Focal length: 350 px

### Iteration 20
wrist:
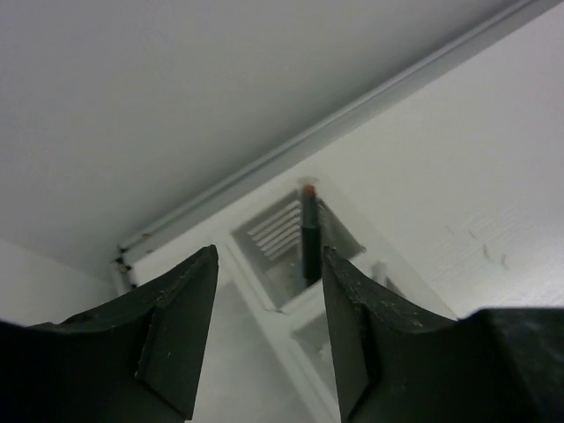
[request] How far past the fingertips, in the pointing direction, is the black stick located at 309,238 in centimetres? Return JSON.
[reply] {"estimate_cm": 7.8}
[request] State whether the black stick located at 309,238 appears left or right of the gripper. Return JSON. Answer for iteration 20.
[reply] {"estimate": "right"}

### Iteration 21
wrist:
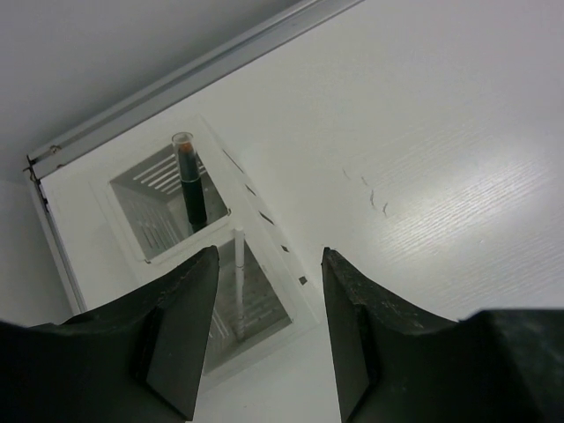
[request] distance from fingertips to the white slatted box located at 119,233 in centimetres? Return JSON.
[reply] {"estimate_cm": 17.0}
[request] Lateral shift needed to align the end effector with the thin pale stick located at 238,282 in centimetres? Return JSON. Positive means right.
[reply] {"right_cm": -3.2}
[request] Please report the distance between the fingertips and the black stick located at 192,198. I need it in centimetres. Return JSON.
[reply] {"estimate_cm": 15.9}

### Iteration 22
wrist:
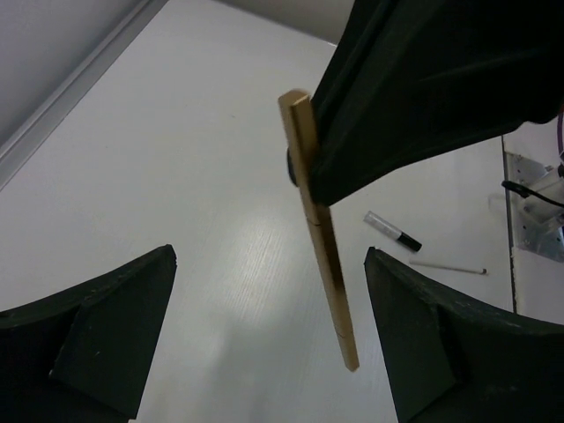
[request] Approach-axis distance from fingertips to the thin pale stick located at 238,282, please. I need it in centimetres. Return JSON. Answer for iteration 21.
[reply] {"estimate_cm": 5.9}

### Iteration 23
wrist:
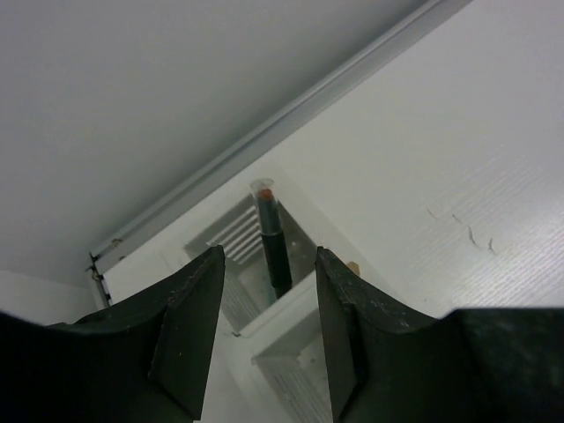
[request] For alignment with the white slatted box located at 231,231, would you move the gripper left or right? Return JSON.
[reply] {"estimate": "left"}
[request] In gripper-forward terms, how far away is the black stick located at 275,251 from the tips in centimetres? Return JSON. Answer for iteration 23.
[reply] {"estimate_cm": 5.6}
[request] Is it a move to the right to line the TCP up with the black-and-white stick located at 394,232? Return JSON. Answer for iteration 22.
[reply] {"estimate": true}
